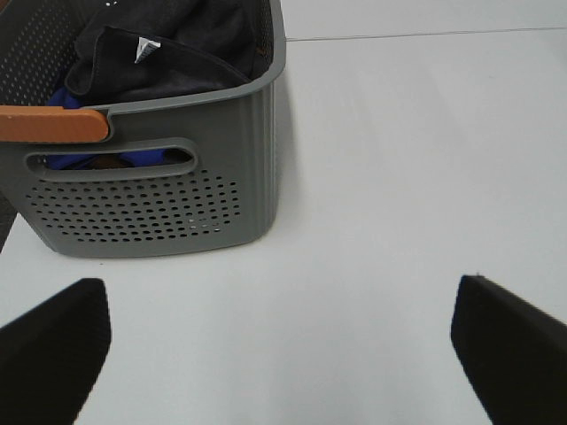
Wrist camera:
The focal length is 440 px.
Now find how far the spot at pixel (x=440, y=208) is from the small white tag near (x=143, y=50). 13.7 inches
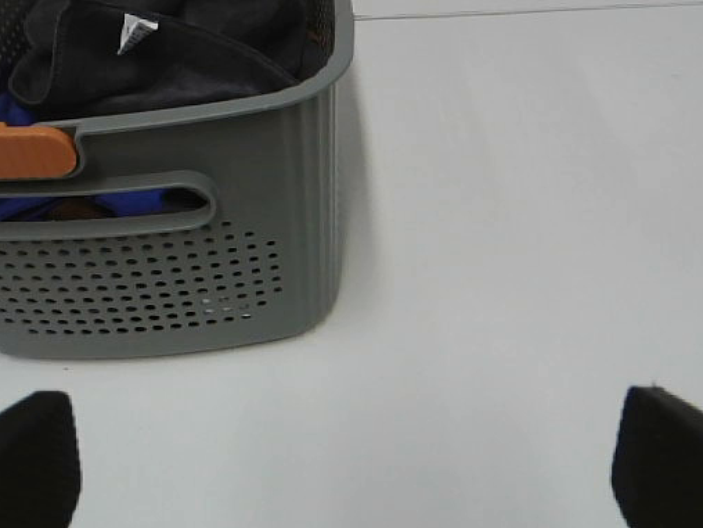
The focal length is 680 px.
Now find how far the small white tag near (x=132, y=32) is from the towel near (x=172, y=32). 1.2 inches
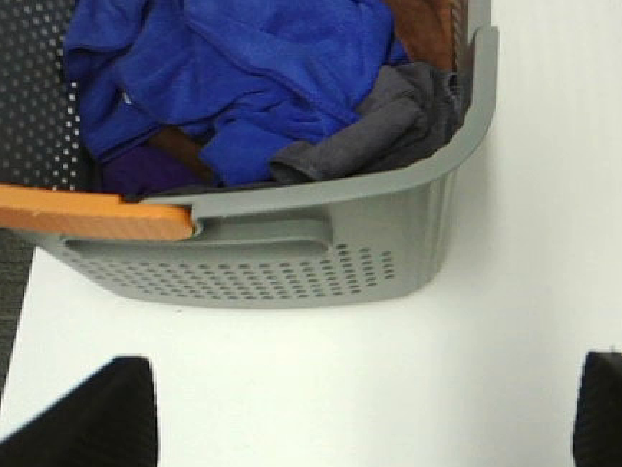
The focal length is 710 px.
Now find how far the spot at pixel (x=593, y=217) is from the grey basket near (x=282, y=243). 8.9 inches
